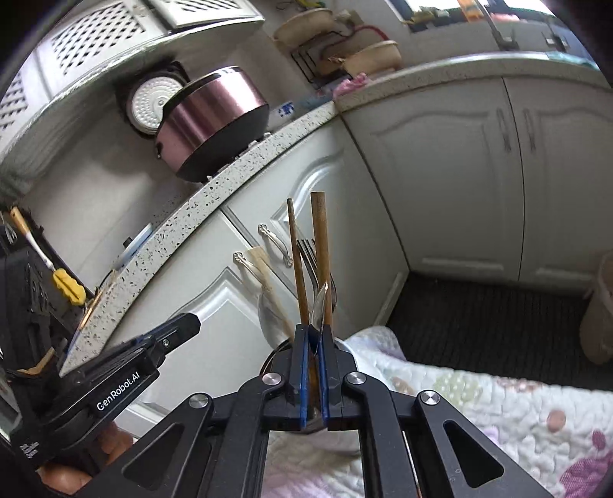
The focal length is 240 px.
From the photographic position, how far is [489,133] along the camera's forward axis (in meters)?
0.35

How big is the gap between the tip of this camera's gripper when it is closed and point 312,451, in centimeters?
19.7

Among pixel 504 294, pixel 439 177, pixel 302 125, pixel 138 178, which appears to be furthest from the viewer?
pixel 504 294

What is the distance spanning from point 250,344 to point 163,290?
19.9cm

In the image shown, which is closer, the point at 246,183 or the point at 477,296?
the point at 246,183

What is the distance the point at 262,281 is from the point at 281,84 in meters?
0.96

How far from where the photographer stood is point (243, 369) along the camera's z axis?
42.7 centimetres

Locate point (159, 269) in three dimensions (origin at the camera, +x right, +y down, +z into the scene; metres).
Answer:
(-0.225, -0.004, 0.307)

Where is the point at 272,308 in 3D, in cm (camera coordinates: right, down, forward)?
(-7.2, 7.3, 46.7)

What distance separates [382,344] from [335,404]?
389 millimetres

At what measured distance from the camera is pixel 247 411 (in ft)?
0.20

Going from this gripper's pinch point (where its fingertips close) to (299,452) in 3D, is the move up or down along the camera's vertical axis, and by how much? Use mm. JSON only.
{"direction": "down", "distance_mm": 181}

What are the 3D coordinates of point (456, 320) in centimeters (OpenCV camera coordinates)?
(52.4, 16.9, 70.7)

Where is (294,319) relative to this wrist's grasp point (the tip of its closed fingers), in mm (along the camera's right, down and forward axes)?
(-31, 67, 378)

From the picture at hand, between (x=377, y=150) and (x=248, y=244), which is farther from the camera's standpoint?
(x=377, y=150)

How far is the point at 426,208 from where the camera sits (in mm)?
651

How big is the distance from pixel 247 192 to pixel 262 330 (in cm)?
26.5

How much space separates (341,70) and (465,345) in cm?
114.9

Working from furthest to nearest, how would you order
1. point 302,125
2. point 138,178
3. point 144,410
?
point 138,178, point 302,125, point 144,410

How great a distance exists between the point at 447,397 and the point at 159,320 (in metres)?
0.40

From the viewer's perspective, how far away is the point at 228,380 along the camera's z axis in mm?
405

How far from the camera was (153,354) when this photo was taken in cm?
10.6

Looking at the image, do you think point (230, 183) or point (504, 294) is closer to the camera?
point (230, 183)

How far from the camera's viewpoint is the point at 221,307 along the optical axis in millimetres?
391

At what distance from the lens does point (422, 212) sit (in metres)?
0.67

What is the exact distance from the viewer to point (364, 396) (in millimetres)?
70

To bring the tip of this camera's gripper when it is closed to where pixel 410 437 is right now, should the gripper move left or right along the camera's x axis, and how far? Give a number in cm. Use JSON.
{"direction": "right", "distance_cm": 3.3}
